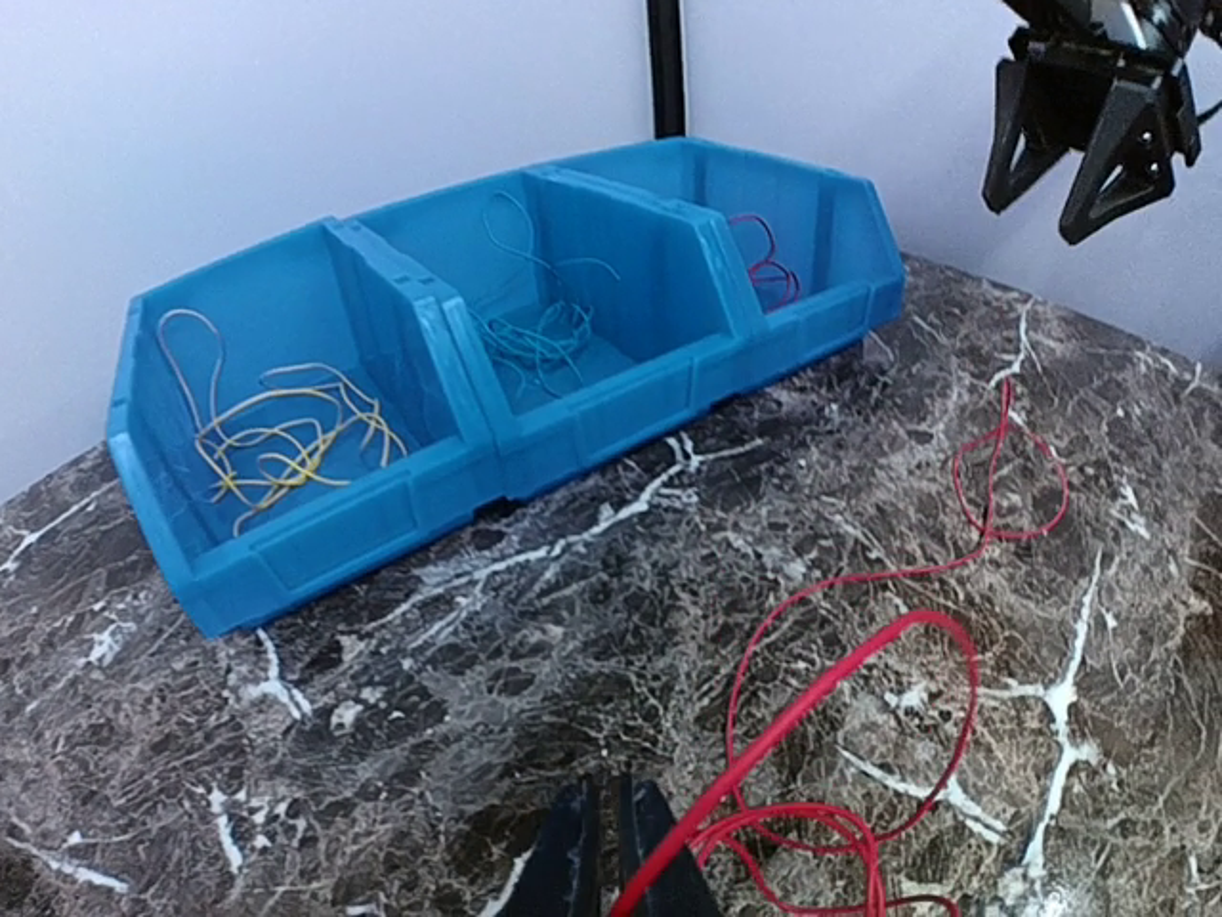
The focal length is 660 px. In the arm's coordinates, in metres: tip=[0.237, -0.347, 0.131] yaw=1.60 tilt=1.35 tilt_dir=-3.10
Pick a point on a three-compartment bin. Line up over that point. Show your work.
Three-compartment bin: pixel (524, 323)
Spot straight below the gripper: below the image
Error right in the image ≈ -0.067 m
Error up in the image ≈ 0.411 m
Image right, in the arm's axes = (cos(yaw), sin(yaw)) = (cos(1.60), sin(1.60)) = (-0.029, 1.000)
Image up, in the arm's axes = (-sin(yaw), cos(yaw)) = (-1.000, -0.029)
Move = error right · image right + error up · image up = -0.067 · (-0.029, 1.000) + 0.411 · (-1.000, -0.029) = (-0.409, -0.079) m
Goal = tip + move = (0.237, -0.347) + (-0.409, -0.079) = (-0.172, -0.426) m
Length of the move = √((-0.409)² + (-0.079)²) = 0.417 m
Lined up already (within 0.02 m)? 0.417 ≥ 0.02, so no
